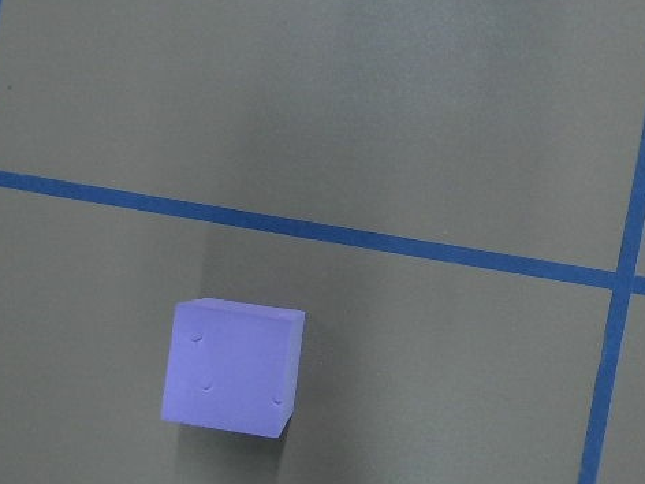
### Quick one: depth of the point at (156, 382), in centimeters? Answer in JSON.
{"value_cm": 35.5}

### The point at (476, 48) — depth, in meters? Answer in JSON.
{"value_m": 0.353}

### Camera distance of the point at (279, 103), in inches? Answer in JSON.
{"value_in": 14.0}

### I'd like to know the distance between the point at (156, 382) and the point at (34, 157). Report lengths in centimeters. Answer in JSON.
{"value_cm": 14.5}

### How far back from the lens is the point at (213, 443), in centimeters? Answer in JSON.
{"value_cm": 35.4}

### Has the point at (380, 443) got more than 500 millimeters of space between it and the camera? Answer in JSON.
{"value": false}

